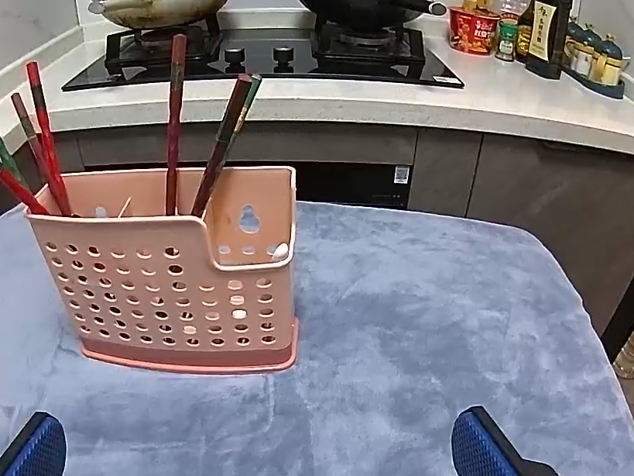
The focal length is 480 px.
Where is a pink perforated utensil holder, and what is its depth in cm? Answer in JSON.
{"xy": [155, 291], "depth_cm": 32.5}
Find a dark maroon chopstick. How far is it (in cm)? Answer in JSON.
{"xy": [181, 39], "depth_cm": 28.9}
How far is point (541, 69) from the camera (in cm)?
88.4
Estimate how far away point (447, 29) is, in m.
1.078
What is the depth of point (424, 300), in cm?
41.5
